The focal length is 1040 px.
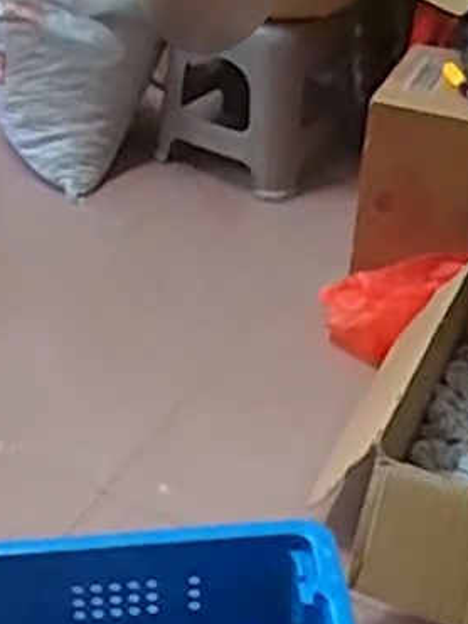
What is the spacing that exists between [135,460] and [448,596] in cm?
103.1

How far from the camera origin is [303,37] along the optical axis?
177.7 cm

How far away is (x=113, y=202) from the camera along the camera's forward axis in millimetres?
1922

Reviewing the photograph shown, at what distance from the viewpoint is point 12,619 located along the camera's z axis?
846mm

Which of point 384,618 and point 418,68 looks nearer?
point 384,618

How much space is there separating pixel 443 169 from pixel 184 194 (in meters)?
0.594

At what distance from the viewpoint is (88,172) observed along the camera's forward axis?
186.0cm

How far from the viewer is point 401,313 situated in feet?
4.878

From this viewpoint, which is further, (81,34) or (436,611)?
(81,34)

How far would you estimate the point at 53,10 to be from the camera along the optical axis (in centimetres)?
178.2

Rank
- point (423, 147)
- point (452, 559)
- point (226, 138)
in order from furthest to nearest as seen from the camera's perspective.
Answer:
point (226, 138)
point (423, 147)
point (452, 559)

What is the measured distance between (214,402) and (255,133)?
1.822 feet

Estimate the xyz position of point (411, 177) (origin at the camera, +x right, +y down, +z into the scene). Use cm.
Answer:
(26.7, -20.2, 157.2)

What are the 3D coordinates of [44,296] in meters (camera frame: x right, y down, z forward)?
(-0.347, -0.028, 1.892)

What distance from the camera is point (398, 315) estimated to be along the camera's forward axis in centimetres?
148.4

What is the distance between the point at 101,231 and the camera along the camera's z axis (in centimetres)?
191.5

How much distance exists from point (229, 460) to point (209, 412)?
4.04 inches

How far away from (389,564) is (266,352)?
3.350ft

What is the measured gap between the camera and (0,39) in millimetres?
1787

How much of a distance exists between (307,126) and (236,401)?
0.566 m

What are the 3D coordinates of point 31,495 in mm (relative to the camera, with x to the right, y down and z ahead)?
(-382, 345, 1942)

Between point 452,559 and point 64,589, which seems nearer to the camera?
point 64,589

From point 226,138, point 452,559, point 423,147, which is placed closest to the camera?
point 452,559
